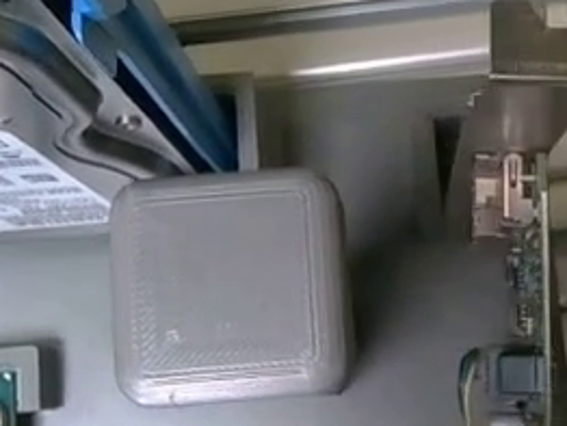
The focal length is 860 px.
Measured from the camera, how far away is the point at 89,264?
256 mm

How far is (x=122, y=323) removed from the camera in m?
0.108

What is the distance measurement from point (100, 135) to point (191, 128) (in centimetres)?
2.5

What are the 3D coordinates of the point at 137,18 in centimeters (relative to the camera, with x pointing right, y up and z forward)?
(-2.4, 3.3, 15.3)

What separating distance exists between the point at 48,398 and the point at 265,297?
0.533 ft

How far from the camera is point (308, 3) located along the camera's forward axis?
0.271m

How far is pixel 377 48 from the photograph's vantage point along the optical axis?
0.264m

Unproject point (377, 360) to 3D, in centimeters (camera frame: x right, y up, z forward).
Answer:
(2.7, -4.2, 24.0)

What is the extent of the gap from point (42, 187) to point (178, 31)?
95 mm

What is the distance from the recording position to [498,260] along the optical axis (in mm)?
241

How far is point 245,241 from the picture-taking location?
10.6 centimetres

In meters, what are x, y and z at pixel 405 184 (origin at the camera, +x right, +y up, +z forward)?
(0.036, 0.008, 0.250)

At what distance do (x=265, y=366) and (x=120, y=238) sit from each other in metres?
0.024

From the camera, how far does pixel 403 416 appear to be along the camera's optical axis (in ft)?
0.774

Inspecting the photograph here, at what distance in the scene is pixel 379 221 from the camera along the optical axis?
0.249 metres

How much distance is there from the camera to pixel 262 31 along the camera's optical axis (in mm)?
272

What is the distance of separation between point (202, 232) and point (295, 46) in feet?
0.556

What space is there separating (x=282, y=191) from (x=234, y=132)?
0.121 metres
